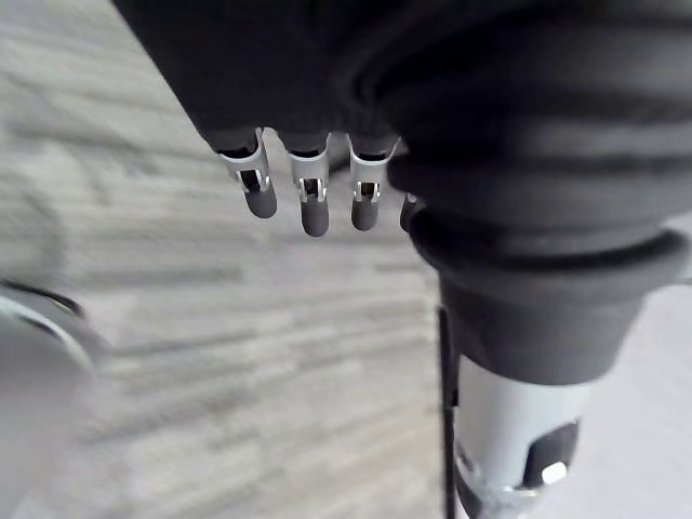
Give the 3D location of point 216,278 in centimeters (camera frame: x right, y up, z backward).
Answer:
(-22.8, -1.0, -53.8)

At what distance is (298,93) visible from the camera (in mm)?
77

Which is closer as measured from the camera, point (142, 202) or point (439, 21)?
point (439, 21)

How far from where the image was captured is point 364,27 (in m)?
0.049

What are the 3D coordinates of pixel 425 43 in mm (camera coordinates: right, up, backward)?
(10, 32, -46)

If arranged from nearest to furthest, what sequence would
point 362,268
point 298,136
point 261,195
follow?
point 298,136, point 261,195, point 362,268

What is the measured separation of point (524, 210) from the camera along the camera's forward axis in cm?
4.8

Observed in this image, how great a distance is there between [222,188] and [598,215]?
573 millimetres

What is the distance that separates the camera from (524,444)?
7.4 cm

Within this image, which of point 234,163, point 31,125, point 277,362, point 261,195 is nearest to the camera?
point 234,163

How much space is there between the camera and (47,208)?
42.4 cm

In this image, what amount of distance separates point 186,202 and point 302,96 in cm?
50.7

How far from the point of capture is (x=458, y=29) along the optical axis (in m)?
0.042

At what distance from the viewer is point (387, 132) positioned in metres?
0.082

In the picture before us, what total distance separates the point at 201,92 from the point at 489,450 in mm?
110

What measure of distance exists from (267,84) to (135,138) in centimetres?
52.6

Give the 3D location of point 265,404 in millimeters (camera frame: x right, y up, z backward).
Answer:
(-163, -242, -595)

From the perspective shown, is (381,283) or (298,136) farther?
(381,283)

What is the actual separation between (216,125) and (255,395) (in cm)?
57.3

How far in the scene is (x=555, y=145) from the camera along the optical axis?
4.3 cm

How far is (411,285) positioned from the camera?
2.748 feet

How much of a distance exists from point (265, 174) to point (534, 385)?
0.487 feet

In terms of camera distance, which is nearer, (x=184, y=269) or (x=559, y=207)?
(x=559, y=207)
